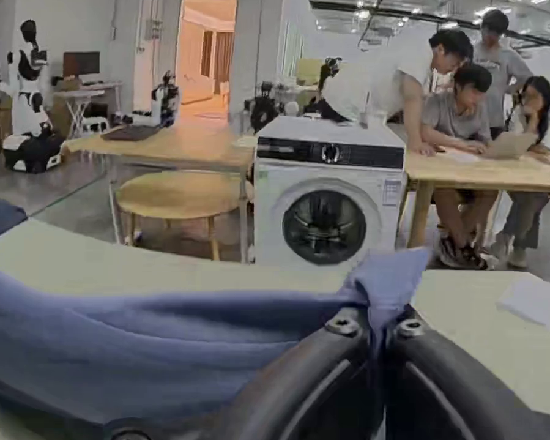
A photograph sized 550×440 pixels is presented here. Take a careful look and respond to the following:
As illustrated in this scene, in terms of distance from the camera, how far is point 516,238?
1820 millimetres

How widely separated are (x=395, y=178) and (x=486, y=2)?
340.31 inches

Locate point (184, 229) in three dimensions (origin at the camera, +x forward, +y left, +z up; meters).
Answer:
(2.347, 0.613, -0.074)

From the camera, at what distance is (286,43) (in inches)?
240.98

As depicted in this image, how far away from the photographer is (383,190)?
129.6 centimetres

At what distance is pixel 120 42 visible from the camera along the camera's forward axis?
17.222 feet

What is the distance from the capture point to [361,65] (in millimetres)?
1673

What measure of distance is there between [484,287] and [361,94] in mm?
1171

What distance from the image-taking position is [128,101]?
5.58 metres

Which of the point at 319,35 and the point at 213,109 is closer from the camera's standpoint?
the point at 213,109

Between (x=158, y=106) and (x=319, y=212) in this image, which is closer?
(x=319, y=212)

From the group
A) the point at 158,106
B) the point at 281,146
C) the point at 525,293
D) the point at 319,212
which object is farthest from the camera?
the point at 158,106

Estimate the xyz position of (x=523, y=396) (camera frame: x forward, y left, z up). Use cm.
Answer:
(47.8, -41.3, -35.1)

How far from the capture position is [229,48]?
5.83 meters

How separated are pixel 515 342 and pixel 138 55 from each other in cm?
636.4

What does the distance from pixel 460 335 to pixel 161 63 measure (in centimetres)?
665.8

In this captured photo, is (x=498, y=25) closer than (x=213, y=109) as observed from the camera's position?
Yes

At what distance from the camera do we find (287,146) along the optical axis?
129.6 centimetres

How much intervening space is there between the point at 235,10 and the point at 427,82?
5.11 m

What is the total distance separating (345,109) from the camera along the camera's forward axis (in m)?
1.71

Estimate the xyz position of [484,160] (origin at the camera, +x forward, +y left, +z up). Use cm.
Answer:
(150.3, -104.4, 27.7)

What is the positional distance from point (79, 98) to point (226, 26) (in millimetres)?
3102

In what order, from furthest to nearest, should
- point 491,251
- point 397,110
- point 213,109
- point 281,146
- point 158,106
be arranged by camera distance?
point 213,109 → point 158,106 → point 491,251 → point 397,110 → point 281,146
